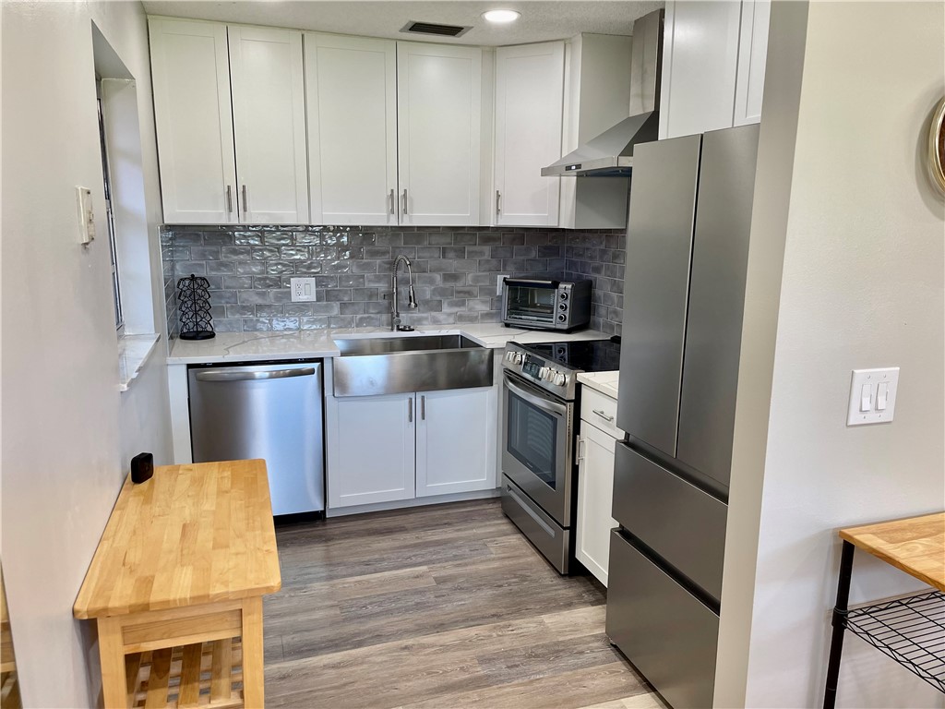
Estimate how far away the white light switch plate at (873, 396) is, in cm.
155.8
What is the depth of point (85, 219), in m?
1.580
